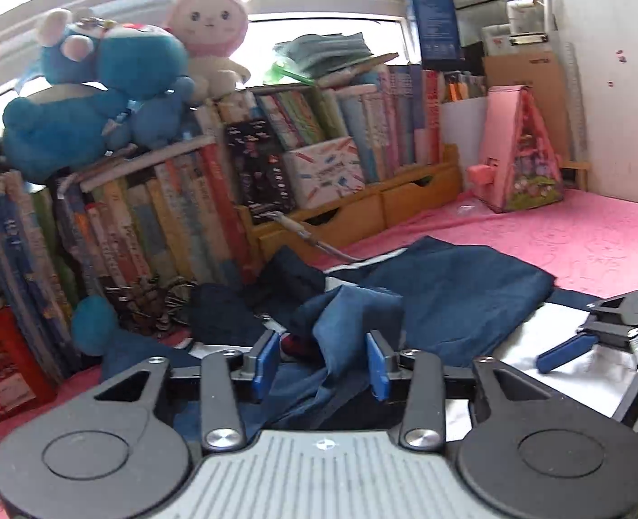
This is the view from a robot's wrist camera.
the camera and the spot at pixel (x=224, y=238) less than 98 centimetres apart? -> yes
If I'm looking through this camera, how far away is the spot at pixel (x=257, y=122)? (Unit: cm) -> 50.0 centimetres
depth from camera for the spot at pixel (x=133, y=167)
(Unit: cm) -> 38.9 centimetres
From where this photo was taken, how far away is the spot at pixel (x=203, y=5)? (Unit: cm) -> 42.7 centimetres
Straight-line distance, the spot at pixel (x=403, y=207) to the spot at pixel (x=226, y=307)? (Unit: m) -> 0.387 metres
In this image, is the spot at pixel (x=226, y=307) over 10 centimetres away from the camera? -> yes
